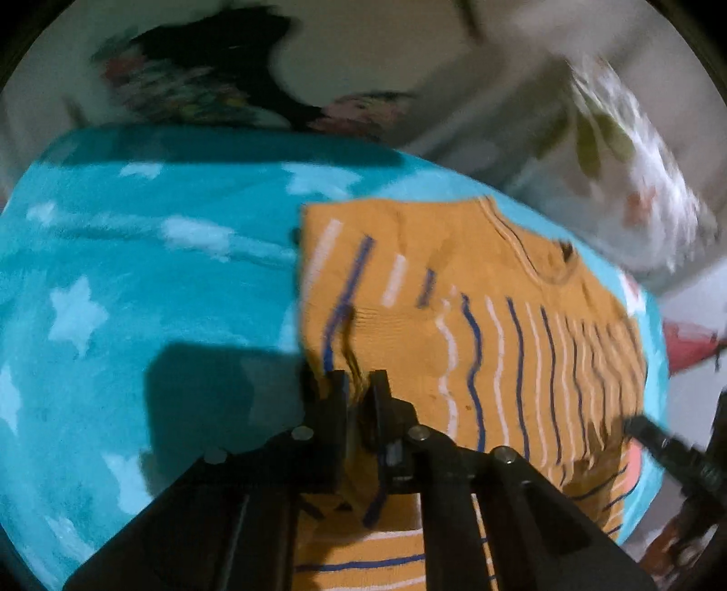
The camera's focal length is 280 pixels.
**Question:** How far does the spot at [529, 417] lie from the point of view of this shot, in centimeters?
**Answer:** It's roughly 16.8 centimeters from the lens.

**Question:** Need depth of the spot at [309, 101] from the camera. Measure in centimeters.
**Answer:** It's about 15.4 centimeters away.

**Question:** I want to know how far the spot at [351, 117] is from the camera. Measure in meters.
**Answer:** Around 0.183 meters.

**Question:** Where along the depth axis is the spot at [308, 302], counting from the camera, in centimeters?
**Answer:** I'd say 13.8 centimeters.

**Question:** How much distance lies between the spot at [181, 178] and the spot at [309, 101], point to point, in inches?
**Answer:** Looks like 4.3 inches.

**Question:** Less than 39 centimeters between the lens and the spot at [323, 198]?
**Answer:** Yes.

